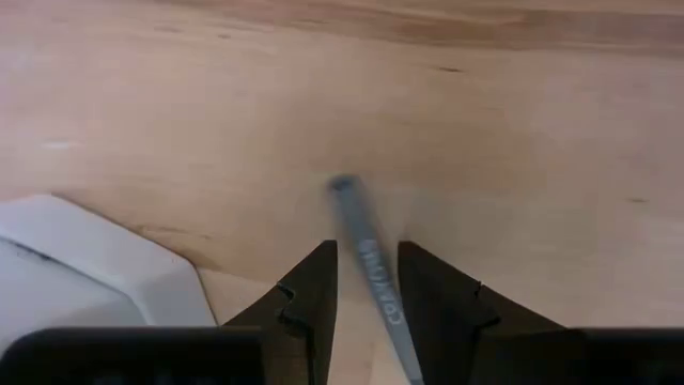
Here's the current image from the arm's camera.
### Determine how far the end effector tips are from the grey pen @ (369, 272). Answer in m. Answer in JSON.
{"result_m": 0.006}

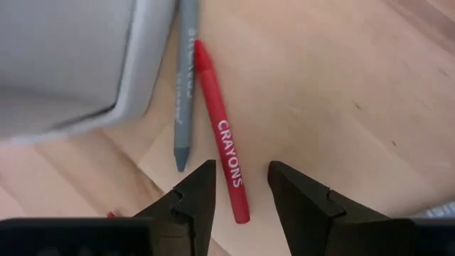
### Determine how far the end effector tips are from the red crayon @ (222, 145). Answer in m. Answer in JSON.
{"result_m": 0.019}

